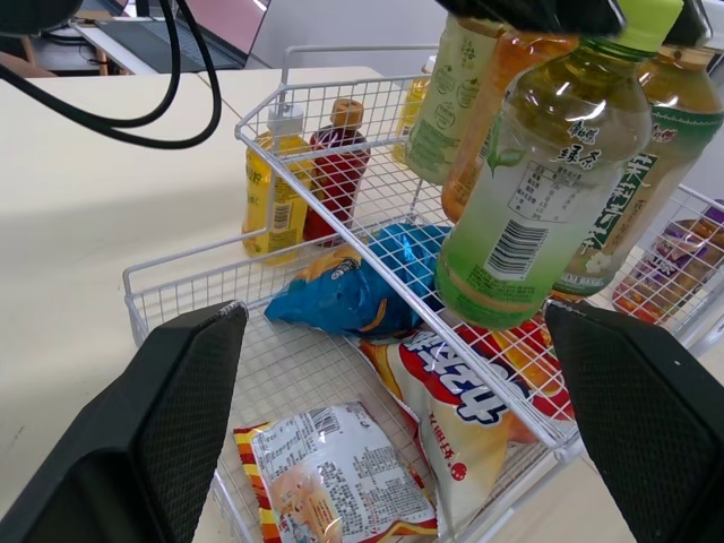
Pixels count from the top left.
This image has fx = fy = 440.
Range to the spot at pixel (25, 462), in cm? 26.9 cm
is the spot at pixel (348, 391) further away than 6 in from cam yes
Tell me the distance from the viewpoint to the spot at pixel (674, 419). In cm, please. 6.3 cm
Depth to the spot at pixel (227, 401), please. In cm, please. 9.1 cm
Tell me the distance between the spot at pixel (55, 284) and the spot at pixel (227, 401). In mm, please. 362 mm
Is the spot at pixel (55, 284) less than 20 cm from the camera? no
